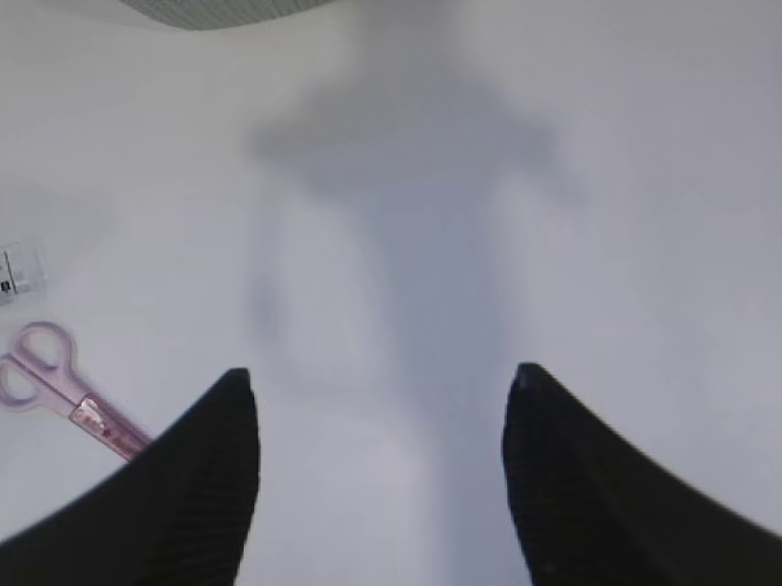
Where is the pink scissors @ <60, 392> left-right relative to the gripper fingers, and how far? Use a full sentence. For the fingers to line up with the pink scissors @ <60, 392>, the hand should shift 18.0 cm to the left.
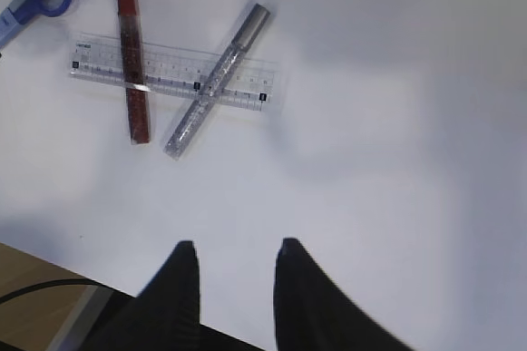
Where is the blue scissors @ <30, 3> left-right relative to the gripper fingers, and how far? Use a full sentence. For the fingers to line up with the blue scissors @ <30, 3>, the hand should shift 15.6 cm to the left.
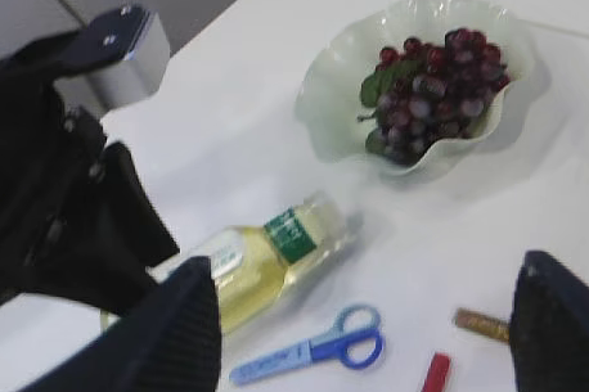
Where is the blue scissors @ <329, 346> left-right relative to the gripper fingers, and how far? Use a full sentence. For the fingers to line up with the blue scissors @ <329, 346>, the hand should shift 2.0 cm to the left.
